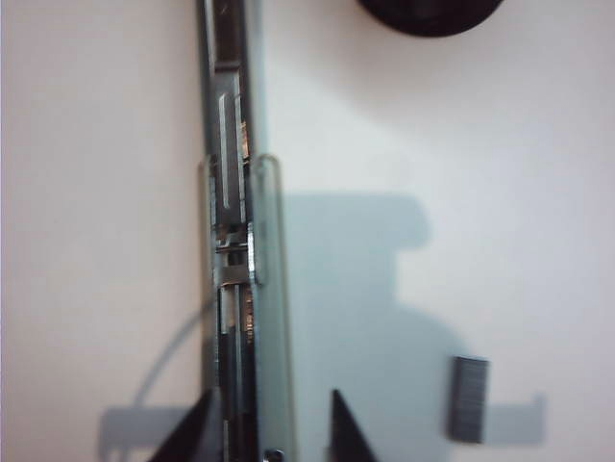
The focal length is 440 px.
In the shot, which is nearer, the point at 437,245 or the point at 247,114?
the point at 247,114

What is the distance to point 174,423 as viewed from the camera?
184mm

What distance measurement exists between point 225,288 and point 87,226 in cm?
7.8

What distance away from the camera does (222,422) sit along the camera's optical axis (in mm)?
157

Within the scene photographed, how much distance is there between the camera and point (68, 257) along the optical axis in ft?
0.63

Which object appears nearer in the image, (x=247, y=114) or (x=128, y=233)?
(x=247, y=114)

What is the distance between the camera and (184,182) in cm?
19.8

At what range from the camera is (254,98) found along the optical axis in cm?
20.3

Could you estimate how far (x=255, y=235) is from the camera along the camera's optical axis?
0.546 ft

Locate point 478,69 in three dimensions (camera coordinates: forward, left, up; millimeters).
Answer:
(206, -77, 75)

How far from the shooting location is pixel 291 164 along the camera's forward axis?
7.84 inches

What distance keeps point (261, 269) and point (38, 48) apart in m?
0.15

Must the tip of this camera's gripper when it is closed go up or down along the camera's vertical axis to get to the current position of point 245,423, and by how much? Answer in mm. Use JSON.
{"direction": "down", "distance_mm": 33}

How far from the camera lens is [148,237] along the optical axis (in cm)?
19.4

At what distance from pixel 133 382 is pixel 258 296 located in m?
0.07

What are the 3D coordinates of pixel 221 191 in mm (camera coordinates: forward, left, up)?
(166, 35, 15)

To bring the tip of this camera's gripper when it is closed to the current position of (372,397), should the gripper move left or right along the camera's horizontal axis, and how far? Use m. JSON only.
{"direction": "right", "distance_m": 0.034}

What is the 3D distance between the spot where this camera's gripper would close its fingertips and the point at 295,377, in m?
0.10

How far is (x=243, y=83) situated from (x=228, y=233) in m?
0.06

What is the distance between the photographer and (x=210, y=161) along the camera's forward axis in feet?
0.55

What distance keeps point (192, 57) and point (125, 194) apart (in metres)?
0.07

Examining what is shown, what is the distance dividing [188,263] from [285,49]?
0.357 feet

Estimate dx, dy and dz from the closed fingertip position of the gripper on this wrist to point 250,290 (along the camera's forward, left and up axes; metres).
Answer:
(0.066, 0.014, 0.015)

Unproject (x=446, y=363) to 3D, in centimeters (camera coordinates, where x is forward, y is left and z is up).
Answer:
(18.9, -5.7, -5.7)
